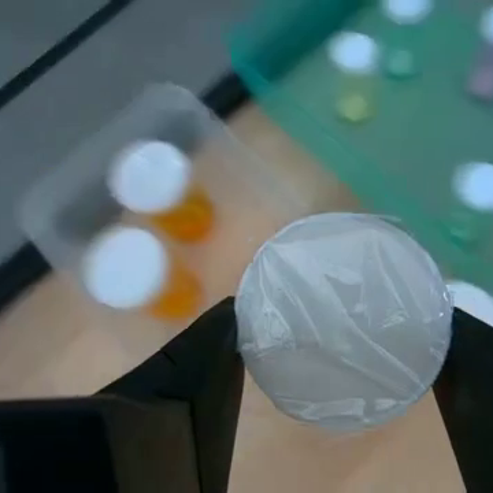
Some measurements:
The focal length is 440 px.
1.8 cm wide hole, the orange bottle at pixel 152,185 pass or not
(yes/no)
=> No.
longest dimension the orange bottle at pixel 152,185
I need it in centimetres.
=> 7.5 cm.
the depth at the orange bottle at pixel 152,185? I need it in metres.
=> 0.252 m.
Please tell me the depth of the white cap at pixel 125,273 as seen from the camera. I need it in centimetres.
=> 23.6 cm.
